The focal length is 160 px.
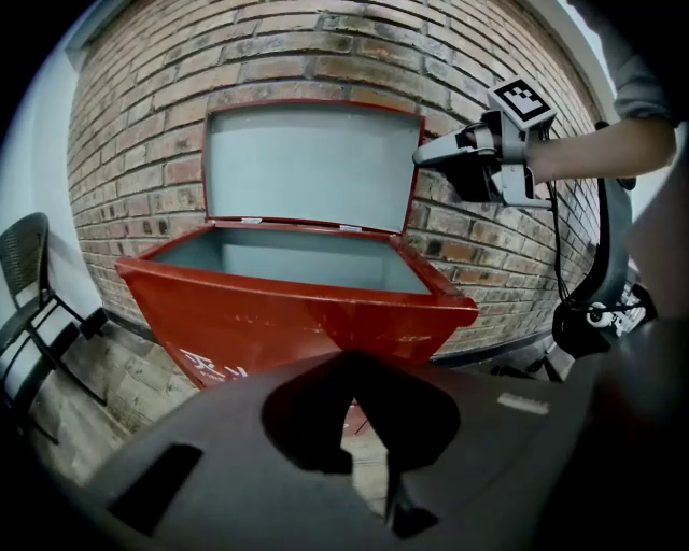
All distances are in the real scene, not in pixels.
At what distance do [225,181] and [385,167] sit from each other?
0.28 meters

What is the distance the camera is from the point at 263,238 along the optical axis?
0.869 feet

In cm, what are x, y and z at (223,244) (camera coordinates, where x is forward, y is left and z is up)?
(26.2, 23.4, 5.5)

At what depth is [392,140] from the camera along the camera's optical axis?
21.9cm

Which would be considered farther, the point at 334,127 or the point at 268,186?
the point at 268,186

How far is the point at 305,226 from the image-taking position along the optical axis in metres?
0.25

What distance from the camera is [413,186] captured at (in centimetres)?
24.2

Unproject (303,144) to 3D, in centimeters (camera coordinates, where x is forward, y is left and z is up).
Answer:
(21.6, 7.0, 20.8)

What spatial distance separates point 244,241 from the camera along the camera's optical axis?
0.26 meters

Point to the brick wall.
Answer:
[518,249]

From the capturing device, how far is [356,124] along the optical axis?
0.671 feet

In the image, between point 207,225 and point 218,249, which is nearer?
point 207,225

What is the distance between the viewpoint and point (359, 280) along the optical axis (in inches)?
12.38

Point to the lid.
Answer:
[313, 161]

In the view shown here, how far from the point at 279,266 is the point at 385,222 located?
0.691 feet

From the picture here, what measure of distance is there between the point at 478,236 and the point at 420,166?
244 mm

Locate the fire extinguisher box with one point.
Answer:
(281, 322)

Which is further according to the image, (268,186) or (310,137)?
(268,186)

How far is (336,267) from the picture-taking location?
0.30 m

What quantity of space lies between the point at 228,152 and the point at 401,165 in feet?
0.98
